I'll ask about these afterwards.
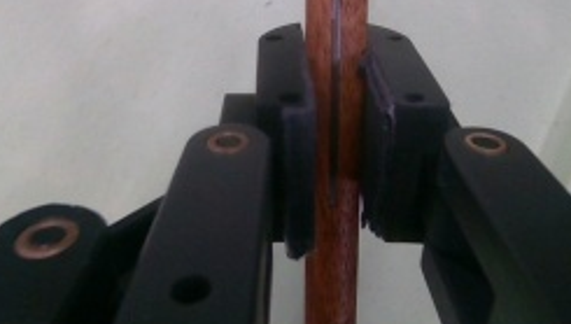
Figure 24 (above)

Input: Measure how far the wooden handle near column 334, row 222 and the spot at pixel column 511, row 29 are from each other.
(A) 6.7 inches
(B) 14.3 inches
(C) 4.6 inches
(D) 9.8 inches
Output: (C) 4.6 inches
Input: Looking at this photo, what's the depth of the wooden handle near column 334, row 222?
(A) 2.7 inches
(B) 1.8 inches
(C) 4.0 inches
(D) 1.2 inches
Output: (C) 4.0 inches
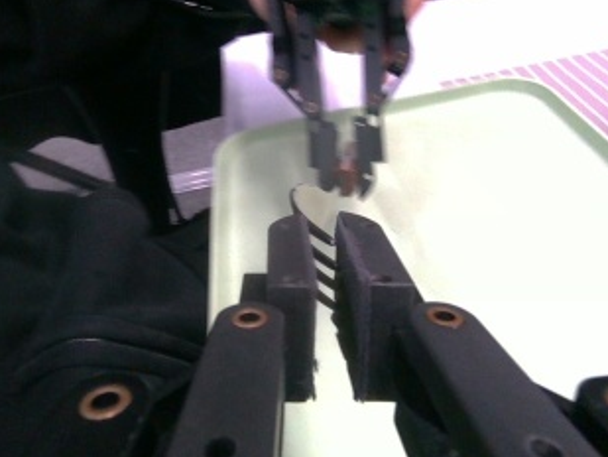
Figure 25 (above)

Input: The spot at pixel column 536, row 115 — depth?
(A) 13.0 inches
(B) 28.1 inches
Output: (A) 13.0 inches
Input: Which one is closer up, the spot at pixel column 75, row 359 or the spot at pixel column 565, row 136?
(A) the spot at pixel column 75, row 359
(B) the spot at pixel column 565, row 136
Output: (A) the spot at pixel column 75, row 359
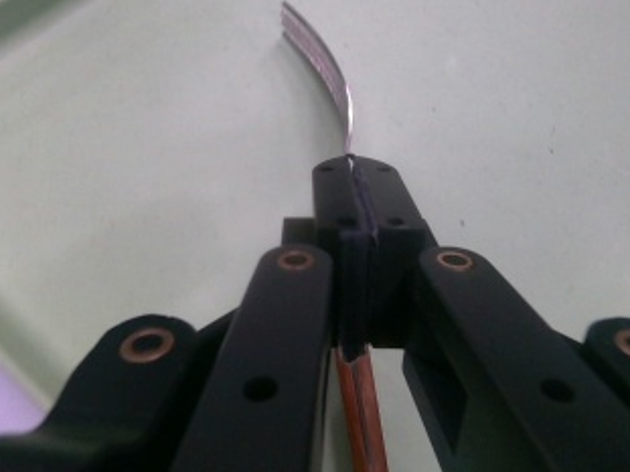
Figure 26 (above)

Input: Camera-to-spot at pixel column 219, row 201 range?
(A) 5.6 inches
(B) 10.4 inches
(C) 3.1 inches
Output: (A) 5.6 inches
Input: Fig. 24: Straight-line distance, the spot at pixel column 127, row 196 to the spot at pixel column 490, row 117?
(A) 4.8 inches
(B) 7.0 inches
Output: (A) 4.8 inches
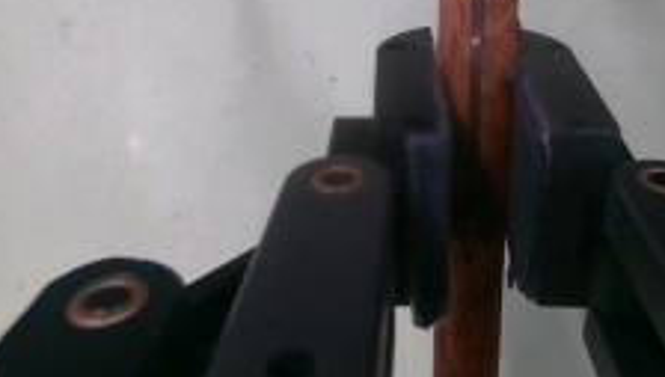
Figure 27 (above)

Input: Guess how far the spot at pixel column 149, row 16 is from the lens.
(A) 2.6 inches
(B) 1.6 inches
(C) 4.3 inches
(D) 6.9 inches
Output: (D) 6.9 inches
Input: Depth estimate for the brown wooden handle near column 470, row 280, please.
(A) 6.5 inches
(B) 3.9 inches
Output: (B) 3.9 inches
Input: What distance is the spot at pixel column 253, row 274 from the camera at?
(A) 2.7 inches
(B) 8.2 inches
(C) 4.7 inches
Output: (A) 2.7 inches
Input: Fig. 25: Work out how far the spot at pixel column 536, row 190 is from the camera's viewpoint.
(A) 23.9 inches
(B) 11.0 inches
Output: (B) 11.0 inches
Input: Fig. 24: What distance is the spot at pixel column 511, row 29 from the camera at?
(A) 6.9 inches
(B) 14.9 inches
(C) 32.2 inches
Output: (A) 6.9 inches
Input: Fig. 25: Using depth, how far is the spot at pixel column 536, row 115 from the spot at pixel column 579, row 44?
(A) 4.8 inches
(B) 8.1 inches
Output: (A) 4.8 inches
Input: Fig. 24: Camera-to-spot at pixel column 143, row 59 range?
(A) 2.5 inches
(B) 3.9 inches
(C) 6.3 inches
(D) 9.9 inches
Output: (C) 6.3 inches
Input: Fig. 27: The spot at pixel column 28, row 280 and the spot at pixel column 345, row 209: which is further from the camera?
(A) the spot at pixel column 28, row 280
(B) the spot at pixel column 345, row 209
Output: (A) the spot at pixel column 28, row 280
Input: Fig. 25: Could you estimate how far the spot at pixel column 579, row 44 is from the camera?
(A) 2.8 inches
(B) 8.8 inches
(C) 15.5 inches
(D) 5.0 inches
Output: (C) 15.5 inches
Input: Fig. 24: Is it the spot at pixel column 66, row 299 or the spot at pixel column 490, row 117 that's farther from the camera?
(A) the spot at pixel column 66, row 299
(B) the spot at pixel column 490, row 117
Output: (B) the spot at pixel column 490, row 117
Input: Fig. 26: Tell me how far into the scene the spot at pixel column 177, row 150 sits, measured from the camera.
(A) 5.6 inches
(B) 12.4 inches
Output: (A) 5.6 inches
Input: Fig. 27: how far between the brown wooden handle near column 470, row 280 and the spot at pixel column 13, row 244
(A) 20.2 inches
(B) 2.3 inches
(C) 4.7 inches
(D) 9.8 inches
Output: (C) 4.7 inches
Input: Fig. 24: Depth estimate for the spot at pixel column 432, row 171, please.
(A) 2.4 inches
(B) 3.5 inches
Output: (B) 3.5 inches
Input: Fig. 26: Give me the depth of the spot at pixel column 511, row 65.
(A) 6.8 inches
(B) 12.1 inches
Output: (A) 6.8 inches
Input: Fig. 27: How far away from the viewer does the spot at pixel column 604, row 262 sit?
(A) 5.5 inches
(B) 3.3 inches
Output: (B) 3.3 inches
